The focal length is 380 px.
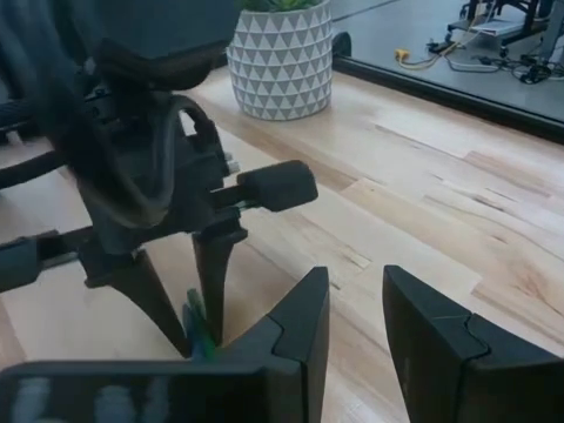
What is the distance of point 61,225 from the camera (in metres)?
0.37

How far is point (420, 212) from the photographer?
33.2 centimetres

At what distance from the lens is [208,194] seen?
17.5cm

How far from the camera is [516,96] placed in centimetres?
231.0

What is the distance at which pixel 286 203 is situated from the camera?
9.18 inches

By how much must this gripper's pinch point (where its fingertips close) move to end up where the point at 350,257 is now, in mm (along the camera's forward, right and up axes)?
(193, 33, -18)

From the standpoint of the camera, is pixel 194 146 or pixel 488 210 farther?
pixel 488 210

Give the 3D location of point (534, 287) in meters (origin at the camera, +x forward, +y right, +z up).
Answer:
(0.258, 0.183, -0.055)

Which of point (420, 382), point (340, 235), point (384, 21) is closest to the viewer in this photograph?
point (420, 382)

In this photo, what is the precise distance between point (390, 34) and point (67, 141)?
3.88 metres

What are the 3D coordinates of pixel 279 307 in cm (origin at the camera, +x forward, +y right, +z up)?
(7.9, 0.0, -2.0)

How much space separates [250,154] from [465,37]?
339.3 centimetres

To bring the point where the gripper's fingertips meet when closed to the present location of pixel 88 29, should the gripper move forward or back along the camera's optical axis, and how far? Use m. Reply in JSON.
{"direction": "forward", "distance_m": 0.035}

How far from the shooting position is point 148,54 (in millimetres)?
143

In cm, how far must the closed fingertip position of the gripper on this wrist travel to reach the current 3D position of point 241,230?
13.3

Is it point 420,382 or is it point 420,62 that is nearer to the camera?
point 420,382

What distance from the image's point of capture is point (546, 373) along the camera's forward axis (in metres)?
0.04

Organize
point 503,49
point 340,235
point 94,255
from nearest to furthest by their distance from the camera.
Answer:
point 94,255, point 340,235, point 503,49

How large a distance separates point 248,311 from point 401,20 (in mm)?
4163

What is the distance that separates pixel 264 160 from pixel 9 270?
0.27 metres

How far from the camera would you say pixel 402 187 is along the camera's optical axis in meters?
0.36

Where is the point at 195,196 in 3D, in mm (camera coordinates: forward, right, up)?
(172, -37, 6)

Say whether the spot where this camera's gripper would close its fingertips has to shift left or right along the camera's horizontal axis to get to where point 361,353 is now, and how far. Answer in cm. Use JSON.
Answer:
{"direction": "right", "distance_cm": 2.9}

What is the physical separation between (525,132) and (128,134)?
16.61 inches

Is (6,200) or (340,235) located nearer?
(340,235)

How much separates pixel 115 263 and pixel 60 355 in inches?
4.03

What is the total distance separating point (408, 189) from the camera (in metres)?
0.36
